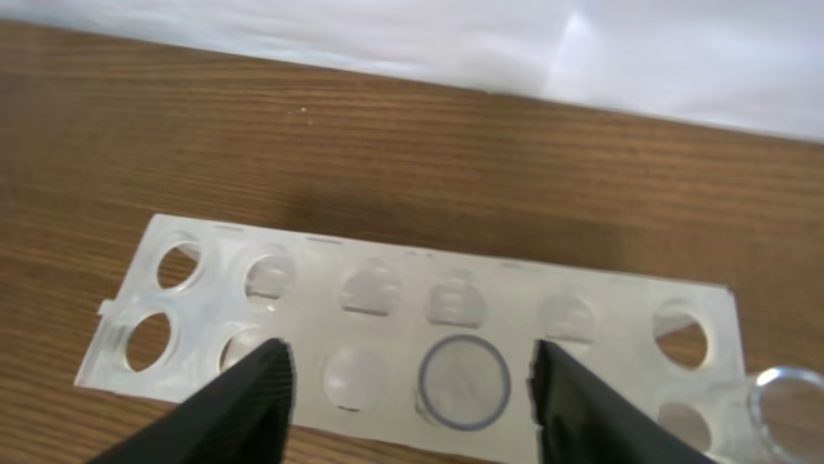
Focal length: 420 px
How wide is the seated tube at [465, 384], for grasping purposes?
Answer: The seated tube at [465, 384]: about 25 millimetres.
